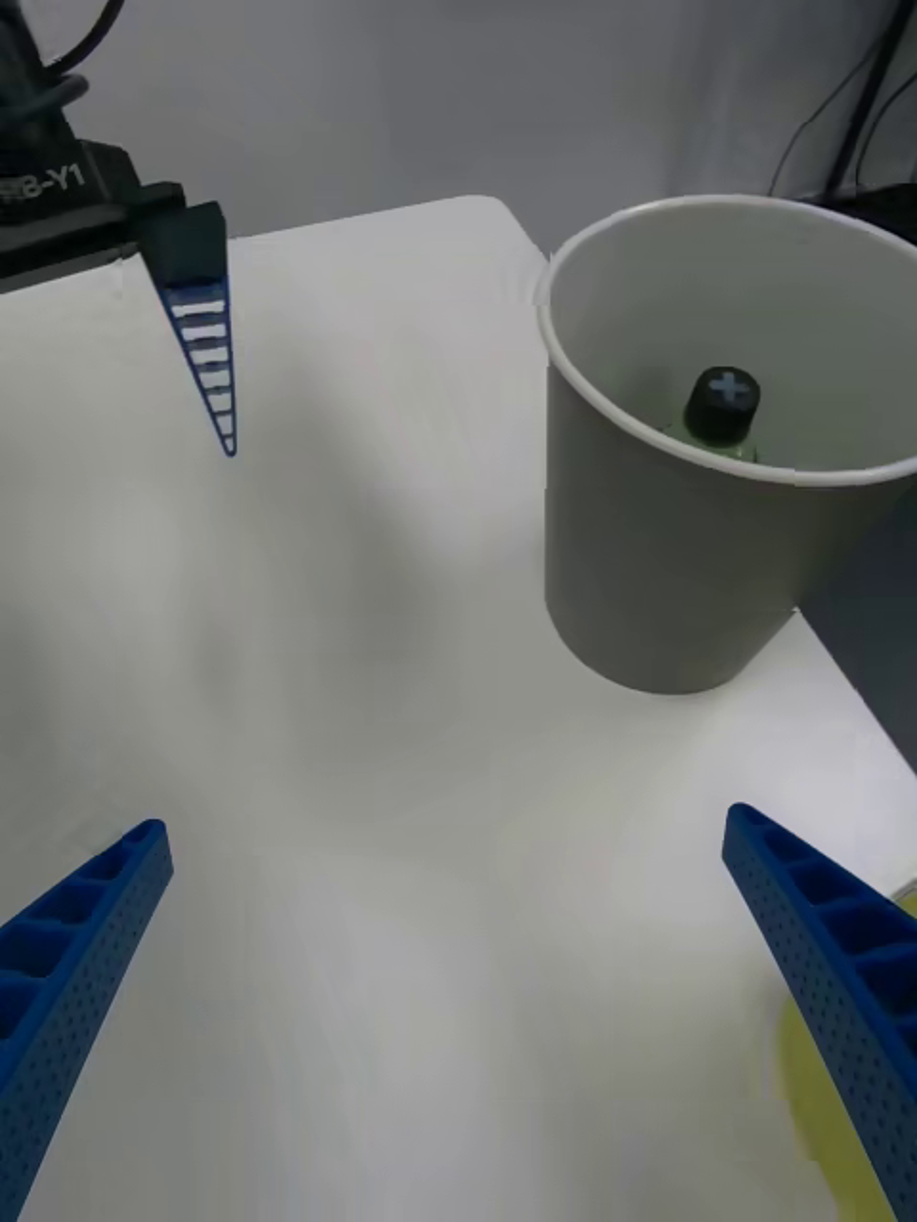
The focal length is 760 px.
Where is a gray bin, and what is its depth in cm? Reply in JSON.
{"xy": [644, 558], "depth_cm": 37.3}
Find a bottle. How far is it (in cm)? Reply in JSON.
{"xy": [721, 409], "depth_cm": 34.0}
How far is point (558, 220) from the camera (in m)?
1.873
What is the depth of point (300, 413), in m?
0.641
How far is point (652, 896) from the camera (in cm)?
42.2
